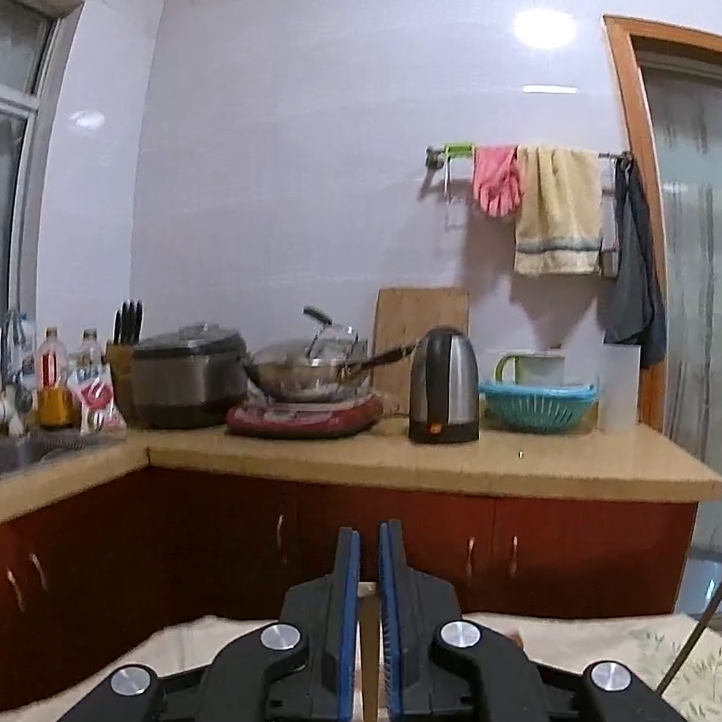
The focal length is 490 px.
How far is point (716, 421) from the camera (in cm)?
136.2
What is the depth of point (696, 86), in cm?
110.6
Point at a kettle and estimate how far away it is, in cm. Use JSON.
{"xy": [442, 374], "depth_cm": 92.3}
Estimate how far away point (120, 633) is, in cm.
84.2
